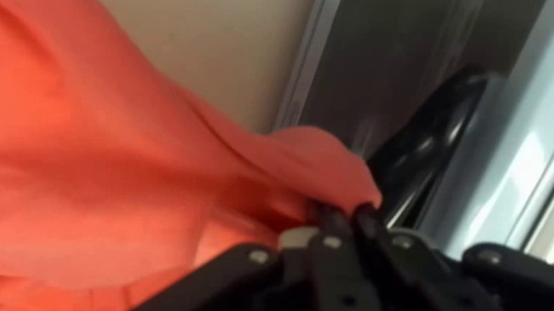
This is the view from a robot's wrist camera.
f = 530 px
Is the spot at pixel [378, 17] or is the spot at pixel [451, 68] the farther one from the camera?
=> the spot at pixel [378, 17]
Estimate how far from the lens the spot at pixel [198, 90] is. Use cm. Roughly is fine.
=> 34 cm
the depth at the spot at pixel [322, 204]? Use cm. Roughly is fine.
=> 15 cm
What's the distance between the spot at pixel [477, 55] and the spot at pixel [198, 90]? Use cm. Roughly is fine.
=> 19 cm
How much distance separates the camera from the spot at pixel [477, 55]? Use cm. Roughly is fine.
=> 19 cm
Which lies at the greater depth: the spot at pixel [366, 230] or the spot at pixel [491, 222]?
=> the spot at pixel [491, 222]
